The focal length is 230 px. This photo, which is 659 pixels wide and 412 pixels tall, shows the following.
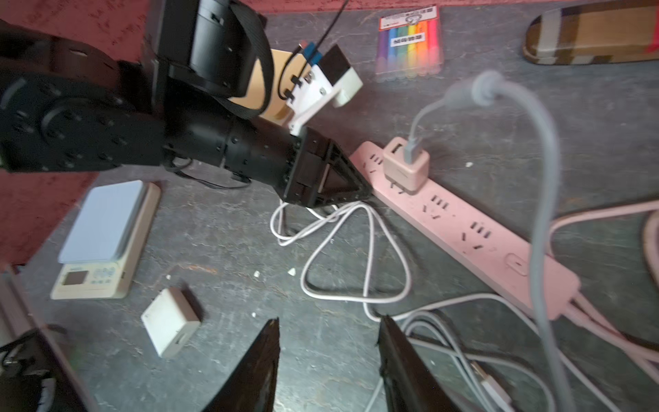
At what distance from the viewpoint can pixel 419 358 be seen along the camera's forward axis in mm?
73

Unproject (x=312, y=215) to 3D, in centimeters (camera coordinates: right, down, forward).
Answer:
(-1.7, 1.7, 30.4)

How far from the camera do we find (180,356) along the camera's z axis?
0.914 ft

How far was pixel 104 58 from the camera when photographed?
160 millimetres

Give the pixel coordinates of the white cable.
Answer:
(371, 250)

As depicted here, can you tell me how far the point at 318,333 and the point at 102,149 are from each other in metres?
0.231

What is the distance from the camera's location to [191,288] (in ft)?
1.027

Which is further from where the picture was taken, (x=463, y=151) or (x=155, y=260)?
(x=155, y=260)

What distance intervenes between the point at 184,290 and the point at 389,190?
297 millimetres

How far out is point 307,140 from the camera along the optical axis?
20.0 cm

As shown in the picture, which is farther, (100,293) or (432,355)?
(100,293)

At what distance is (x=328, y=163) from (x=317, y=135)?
29mm

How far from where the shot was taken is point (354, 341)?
0.763 ft

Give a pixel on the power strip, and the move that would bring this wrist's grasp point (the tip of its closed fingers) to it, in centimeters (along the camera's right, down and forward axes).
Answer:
[464,229], offset (13.1, -2.7, 12.4)

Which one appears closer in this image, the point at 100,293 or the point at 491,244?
the point at 491,244

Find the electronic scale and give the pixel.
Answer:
(103, 229)

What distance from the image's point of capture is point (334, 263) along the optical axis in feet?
0.887

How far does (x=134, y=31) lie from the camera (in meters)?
0.516

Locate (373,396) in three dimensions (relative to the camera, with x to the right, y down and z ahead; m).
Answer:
(0.044, 0.165, 0.210)

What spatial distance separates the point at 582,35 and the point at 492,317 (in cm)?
31.2
